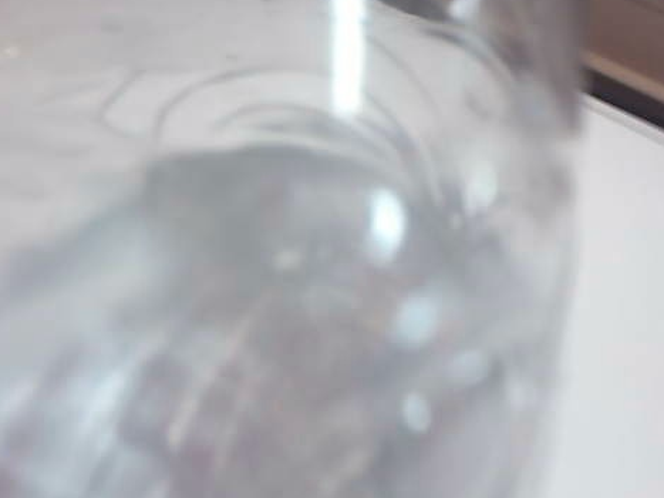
Is the spot at pixel [144, 73] out past 530 millimetres from the camera? Write 1 for yes and 0 for no.

0

If I'm looking through this camera, how far away is the spot at pixel [623, 231]? A rough figure will do. Spell it out.

Three hundred thirty-two millimetres

For this image, determine the depth of the spot at pixel [633, 370]. A rough figure will do. Spell it out.

Two hundred fifty-seven millimetres

I'd like the distance from the camera to the spot at pixel [30, 152]. A rough figure will do. Spell it out.

Two hundred eighty-two millimetres

From the camera's point of view, which is nearer: the spot at pixel [553, 431] or the spot at pixel [624, 224]?

The spot at pixel [553, 431]

Find the distance between the spot at pixel [410, 43] and the camera. A rough figure will do. Spell it out.

Four hundred forty-two millimetres

What is the direct line distance between the spot at pixel [30, 152] and the spot at pixel [624, 224]? A rough figure will do. Spell it out.

Two hundred eighty-nine millimetres

